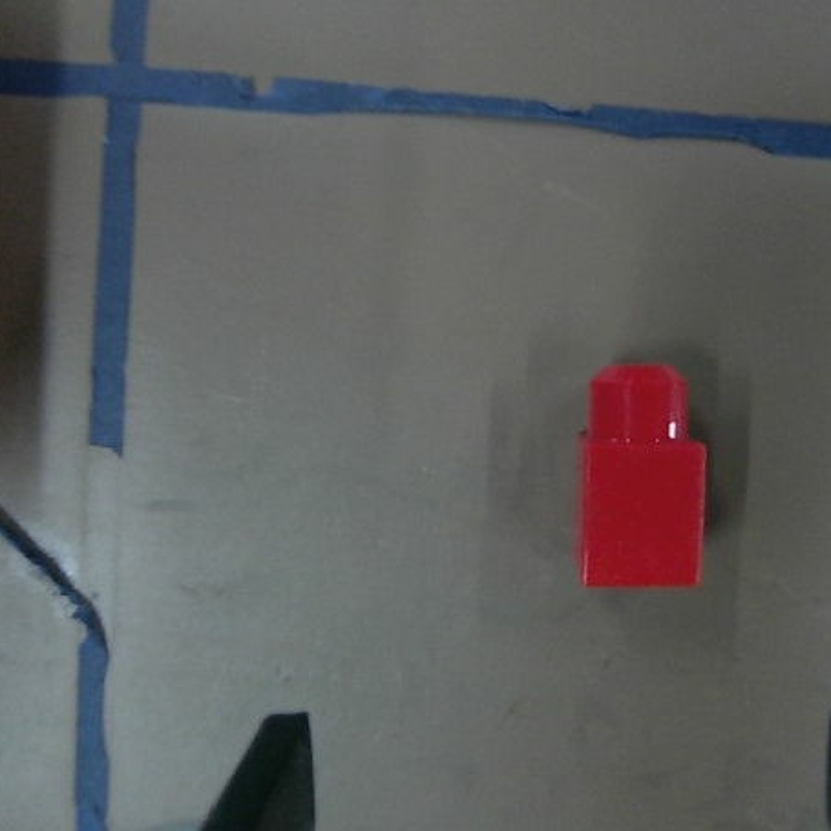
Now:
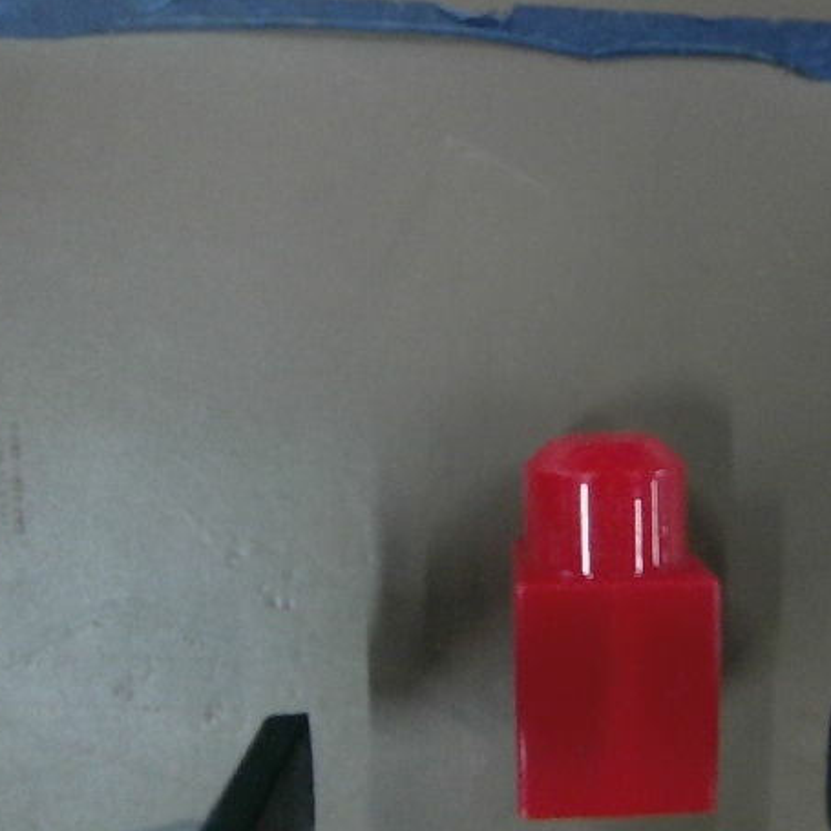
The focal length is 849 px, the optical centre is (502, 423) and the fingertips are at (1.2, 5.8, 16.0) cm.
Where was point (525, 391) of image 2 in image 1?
[588, 338]
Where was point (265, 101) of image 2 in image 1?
[438, 157]
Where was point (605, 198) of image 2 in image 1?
[644, 221]
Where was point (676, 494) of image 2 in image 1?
[683, 398]
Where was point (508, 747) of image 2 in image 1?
[568, 569]
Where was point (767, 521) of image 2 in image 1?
[739, 430]
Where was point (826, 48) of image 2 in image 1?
[784, 135]
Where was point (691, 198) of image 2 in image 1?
[698, 223]
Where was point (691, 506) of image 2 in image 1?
[691, 411]
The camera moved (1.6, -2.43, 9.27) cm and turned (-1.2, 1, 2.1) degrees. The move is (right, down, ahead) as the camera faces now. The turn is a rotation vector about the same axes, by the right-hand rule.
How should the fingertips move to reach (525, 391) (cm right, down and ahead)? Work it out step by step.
Match in image 1: (588, 338)
Lens distortion: small
With the camera's turn undone = (588, 338) rotated by (1.2, -1, -2.1) degrees = (570, 317)
Parallax in y = 317 − 391 = -74 px
Pixels from centre = 317 − 423 = -106 px
Depth = (focal length × move down − pixels from centre × move ahead) / parallax = (849 × (-2.43) − (-106) × 9.27) / (-74) = (-2063.07 − (-982.62)) / (-74) = -1080.45 / (-74) = 14.6 cm
Right of the camera = (x − centre x) × depth / focal length = (525 − 502) × 14.6 / 849 = 0.4 cm
Down from the camera = (y − centre y) × depth / focal length = (391 − 423) × 14.6 / 849 = -0.6 cm
From the fingertips = (right, down, depth) − fingertips = (0.4, -0.6, 14.6) − (1.2, 5.8, 16.0) = (-0.8, -6.4, -1.4) cm
If I closed now, would that point be between the fingertips? no
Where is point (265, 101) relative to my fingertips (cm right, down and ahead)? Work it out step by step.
Match in image 1: (438, 157)
Lens distortion: small
With the camera's turn undone = (438, 157) rotated by (1.2, -1, -2.1) degrees = (412, 140)
Parallax in x = 412 − 265 = 147 px
Pixels from centre = 412 − 502 = -90 px
Depth = (focal length × move right − pixels from centre × move ahead) / parallax = (849 × 1.6 − (-90) × 9.27) / 147 = (1358.4 − (-834.3)) / 147 = 2192.7 / 147 = 14.9 cm
Right of the camera = (x − centre x) × depth / focal length = (265 − 502) × 14.9 / 849 = -4.2 cm
Down from the camera = (y − centre y) × depth / focal length = (101 − 423) × 14.9 / 849 = -5.7 cm
From the fingertips = (right, down, depth) − fingertips = (-4.2, -5.7, 14.9) − (1.2, 5.8, 16.0) = (-5.4, -11.5, -1.1) cm
If I closed now, would that point be between the fingertips? no
